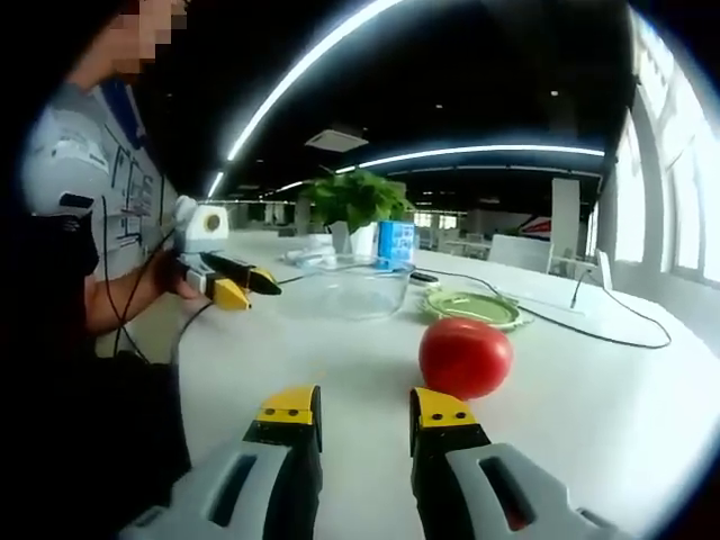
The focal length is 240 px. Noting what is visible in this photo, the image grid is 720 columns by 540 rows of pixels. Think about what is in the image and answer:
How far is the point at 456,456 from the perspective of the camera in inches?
2.07

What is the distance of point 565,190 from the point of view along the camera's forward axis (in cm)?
380.2

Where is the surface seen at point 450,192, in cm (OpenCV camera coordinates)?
(202.3, -214.9, 558.5)

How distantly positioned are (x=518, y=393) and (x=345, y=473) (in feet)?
0.48

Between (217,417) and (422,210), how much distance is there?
6314 mm

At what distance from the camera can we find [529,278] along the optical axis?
28.28 inches

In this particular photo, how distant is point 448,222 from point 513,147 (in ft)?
9.11

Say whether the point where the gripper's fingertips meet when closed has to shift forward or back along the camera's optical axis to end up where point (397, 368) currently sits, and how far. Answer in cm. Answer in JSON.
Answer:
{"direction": "forward", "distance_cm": 6.9}

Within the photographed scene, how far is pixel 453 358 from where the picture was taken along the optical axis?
0.14 m

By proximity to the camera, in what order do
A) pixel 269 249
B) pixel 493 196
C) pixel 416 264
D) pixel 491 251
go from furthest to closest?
pixel 493 196 > pixel 491 251 > pixel 269 249 > pixel 416 264

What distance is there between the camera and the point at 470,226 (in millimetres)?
5452

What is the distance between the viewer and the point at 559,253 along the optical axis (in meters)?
4.11

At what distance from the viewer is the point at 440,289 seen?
1.477 feet

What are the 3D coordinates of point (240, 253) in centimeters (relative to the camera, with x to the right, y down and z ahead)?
(-47.7, -8.5, 77.2)

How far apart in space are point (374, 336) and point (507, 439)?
0.576 feet

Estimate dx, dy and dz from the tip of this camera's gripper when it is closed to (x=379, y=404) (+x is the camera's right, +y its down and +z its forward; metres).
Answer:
(-0.005, 0.033, 0.021)

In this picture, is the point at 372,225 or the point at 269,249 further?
the point at 269,249

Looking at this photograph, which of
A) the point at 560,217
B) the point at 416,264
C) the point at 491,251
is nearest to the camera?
the point at 416,264

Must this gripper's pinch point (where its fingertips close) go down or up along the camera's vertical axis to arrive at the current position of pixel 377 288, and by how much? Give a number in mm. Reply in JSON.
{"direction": "up", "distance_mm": 40}

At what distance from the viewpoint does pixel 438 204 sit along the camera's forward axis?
581.2cm

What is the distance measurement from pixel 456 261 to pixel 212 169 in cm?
639.2

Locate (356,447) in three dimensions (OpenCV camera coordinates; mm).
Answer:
(-9, 96, 109)

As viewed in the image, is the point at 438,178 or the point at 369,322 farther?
the point at 438,178

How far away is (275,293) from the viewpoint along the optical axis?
276 millimetres

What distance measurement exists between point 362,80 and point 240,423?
3.28 meters

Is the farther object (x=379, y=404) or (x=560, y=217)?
(x=560, y=217)

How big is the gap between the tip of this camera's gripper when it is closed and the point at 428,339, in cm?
4.4
